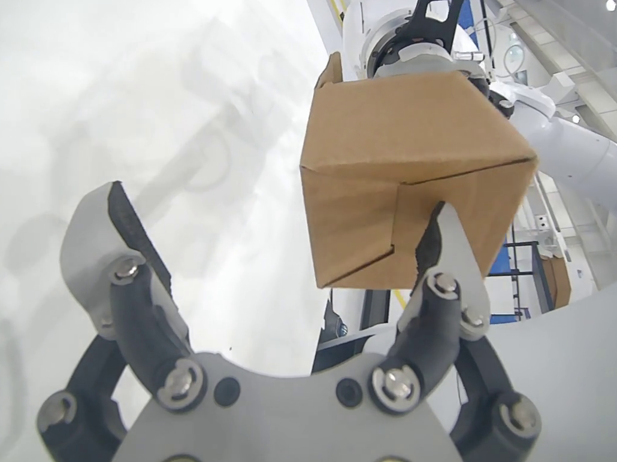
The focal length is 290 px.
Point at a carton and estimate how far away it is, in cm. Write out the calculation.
Location: (392, 146)
Endpoints: (300, 165), (521, 200)
Size in pixels = sqrt((521 - 300)^2 + (200 - 165)^2) = 224 px
True size ≈ 8.5 cm
Depth = focal length * true size / size in pixels = 290 * 8.5 / 224 = 11.0 cm
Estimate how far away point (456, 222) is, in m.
0.11
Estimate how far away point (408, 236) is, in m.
0.13
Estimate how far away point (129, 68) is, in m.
0.22
